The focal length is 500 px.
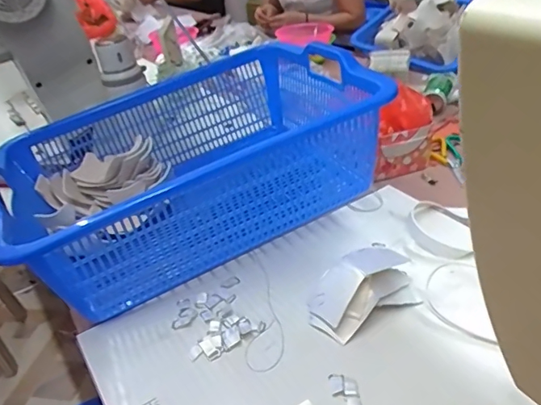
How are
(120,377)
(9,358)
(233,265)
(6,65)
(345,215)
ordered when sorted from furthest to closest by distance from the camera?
(9,358), (6,65), (345,215), (233,265), (120,377)

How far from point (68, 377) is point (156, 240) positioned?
1.066 meters

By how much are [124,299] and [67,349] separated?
41.21 inches

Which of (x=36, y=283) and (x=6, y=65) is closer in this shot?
(x=6, y=65)

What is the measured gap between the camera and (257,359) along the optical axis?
0.559m

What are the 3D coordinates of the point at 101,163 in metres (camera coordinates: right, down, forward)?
(-0.276, -0.064, 0.811)

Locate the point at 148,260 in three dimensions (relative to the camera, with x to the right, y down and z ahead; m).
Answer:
(-0.148, 0.070, 0.600)

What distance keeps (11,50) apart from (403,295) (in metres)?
0.737

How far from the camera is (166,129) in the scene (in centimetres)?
90.9

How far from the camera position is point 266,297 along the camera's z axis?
25.20 inches

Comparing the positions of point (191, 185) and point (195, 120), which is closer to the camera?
point (191, 185)

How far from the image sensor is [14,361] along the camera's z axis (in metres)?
1.504

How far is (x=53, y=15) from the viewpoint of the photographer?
821mm

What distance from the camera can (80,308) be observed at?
1.956 feet

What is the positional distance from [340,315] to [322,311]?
2.5cm

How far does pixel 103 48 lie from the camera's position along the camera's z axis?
899 millimetres

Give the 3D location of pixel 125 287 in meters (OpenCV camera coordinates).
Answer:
(-0.177, 0.104, 0.606)

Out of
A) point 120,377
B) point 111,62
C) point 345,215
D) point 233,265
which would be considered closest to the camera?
point 120,377

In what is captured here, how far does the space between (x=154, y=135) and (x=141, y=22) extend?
1.520 meters

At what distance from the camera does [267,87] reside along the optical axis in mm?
948

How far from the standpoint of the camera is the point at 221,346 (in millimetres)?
577

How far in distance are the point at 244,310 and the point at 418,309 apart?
8.38 inches

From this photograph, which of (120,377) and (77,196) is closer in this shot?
(120,377)
